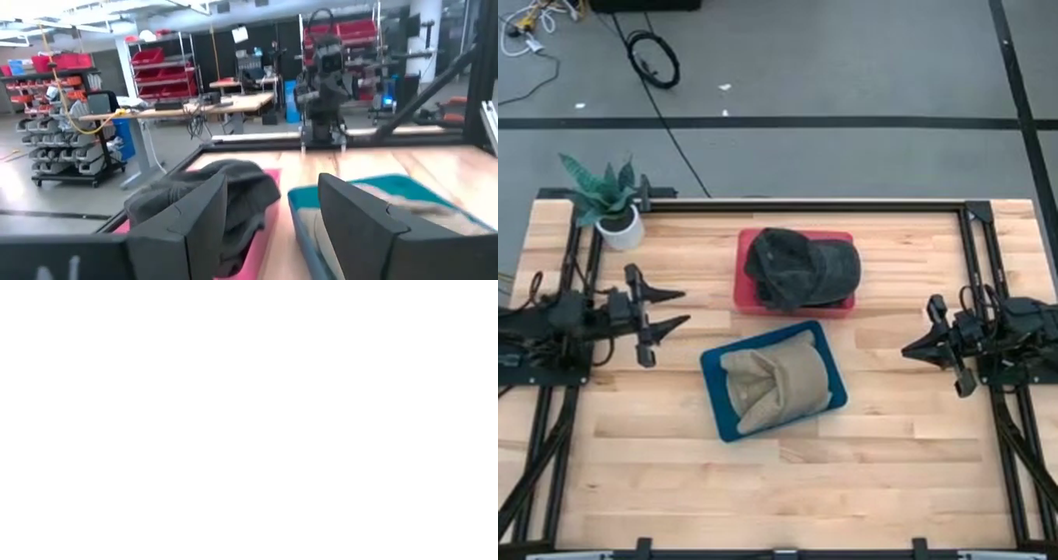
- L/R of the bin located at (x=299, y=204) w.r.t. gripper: right
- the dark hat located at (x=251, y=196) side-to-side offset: left 0.011 m
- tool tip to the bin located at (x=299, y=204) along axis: 0.224 m
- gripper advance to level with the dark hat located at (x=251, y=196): 0.163 m
